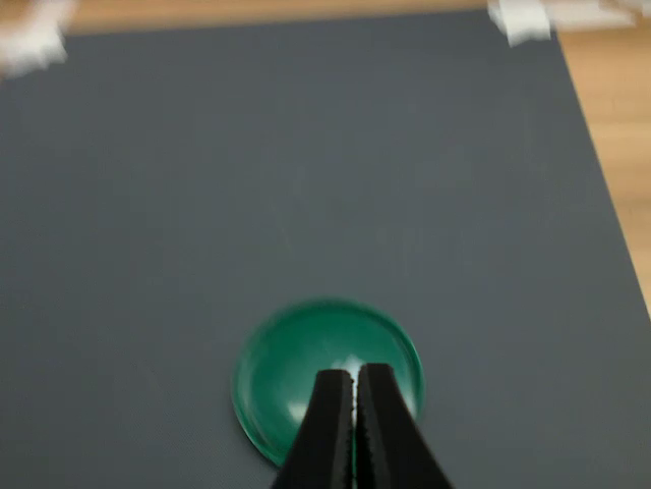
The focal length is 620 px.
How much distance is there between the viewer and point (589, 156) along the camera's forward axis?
0.37 meters

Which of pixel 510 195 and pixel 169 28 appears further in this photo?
pixel 169 28

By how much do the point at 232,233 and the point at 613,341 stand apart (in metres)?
0.21

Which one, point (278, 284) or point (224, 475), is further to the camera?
point (278, 284)

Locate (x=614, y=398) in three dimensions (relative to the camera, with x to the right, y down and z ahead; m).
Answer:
(0.132, 0.071, 0.285)

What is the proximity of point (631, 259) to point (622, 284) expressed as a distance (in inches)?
0.69

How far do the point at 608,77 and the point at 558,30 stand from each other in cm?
5.4

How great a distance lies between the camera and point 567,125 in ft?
1.26

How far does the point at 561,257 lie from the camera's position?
1.084 feet

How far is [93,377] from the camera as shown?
0.31 m

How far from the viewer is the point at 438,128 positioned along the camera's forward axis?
0.39 meters

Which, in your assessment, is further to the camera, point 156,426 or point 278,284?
point 278,284

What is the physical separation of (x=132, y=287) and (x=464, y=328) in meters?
0.18

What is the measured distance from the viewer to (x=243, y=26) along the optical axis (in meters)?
0.47

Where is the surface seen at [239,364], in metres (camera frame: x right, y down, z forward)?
(-0.043, 0.059, 0.305)

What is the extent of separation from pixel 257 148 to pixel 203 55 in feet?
0.34

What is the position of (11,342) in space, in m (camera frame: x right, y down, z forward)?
(-0.163, 0.051, 0.324)

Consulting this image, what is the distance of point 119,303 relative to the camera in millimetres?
334

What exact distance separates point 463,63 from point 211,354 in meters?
0.26

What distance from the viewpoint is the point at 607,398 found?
28.5 cm

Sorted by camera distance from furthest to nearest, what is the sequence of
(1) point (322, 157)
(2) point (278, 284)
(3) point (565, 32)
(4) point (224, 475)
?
1. (3) point (565, 32)
2. (1) point (322, 157)
3. (2) point (278, 284)
4. (4) point (224, 475)

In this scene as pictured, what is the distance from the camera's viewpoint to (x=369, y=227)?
351 mm

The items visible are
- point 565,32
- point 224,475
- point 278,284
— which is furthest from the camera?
point 565,32
